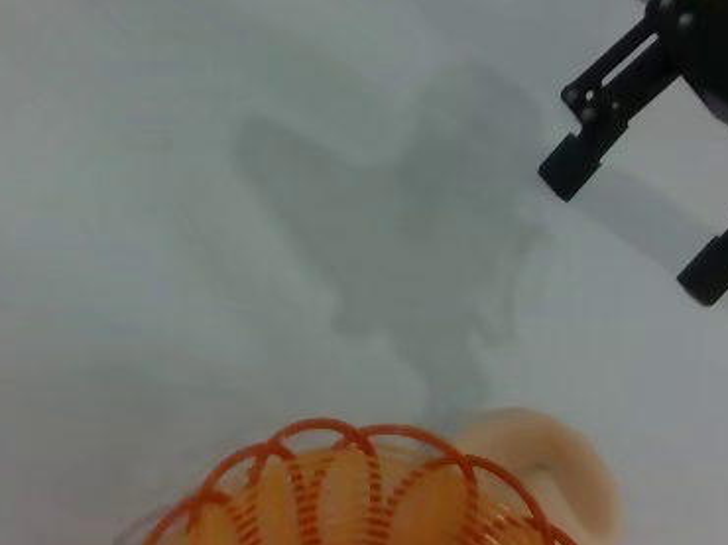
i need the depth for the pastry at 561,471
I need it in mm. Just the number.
476

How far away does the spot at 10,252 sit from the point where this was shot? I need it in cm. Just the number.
44

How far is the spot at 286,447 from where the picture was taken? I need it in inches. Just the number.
14

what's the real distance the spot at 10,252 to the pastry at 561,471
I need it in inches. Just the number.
9

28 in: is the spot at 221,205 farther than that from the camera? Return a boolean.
false

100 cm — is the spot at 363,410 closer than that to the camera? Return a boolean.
true

